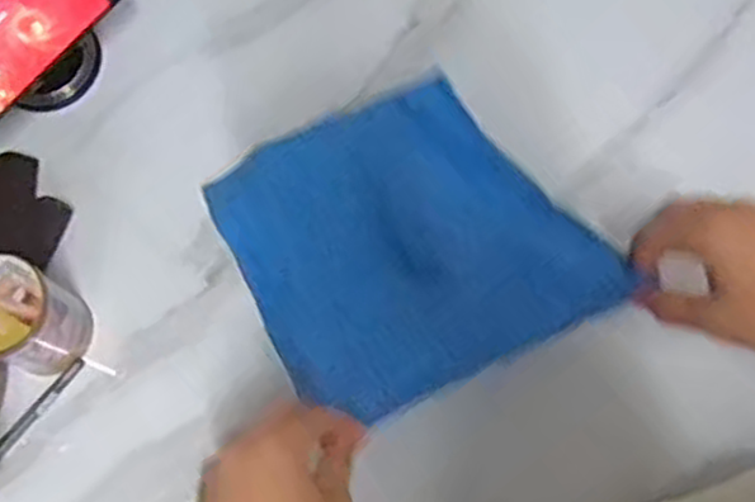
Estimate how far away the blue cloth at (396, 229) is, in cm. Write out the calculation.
Endpoints: (297, 395), (613, 245)
Actual span ≈ 23.5 cm
Span in pixels = √((613 − 297)² + (395 − 245)²) = 350 px
Focal length ≈ 900 px
Distance from the camera = focal length × actual span / span in pixels = 900 × 23.5 / 350 = 60.4 cm
